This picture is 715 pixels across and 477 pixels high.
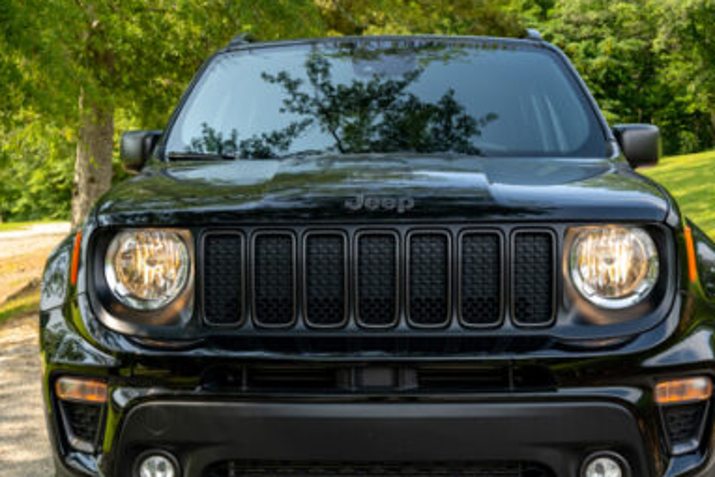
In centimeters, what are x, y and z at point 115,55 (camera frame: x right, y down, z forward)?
(-375, -284, 1362)

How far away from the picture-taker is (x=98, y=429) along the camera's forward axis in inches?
101

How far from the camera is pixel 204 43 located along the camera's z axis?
13.3 m

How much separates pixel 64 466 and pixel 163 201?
0.87 metres

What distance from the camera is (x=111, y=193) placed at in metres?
2.93

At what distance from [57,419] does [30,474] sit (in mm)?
1753

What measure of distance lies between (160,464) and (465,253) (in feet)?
3.52

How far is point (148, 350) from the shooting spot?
251cm

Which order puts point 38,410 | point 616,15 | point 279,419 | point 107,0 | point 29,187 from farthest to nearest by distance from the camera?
point 29,187 → point 616,15 → point 107,0 → point 38,410 → point 279,419

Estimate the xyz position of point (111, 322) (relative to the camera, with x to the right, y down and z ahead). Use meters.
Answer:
(-0.72, 0.25, 2.57)

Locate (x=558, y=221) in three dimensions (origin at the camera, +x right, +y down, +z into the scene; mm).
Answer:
(576, -48, 2529)

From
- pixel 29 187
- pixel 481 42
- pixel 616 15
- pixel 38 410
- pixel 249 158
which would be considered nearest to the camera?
pixel 249 158

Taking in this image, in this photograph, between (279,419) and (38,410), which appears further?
(38,410)

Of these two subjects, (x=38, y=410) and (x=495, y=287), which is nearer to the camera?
(x=495, y=287)

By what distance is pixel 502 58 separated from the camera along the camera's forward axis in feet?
13.0

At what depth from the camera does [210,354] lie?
8.11 feet

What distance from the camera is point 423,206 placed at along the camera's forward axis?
2567mm

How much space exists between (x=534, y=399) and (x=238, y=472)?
34.3 inches

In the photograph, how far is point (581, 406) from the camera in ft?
7.85

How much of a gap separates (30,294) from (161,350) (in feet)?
41.7

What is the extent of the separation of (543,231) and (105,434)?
1397mm

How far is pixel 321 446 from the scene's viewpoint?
7.84ft

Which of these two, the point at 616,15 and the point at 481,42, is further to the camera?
the point at 616,15
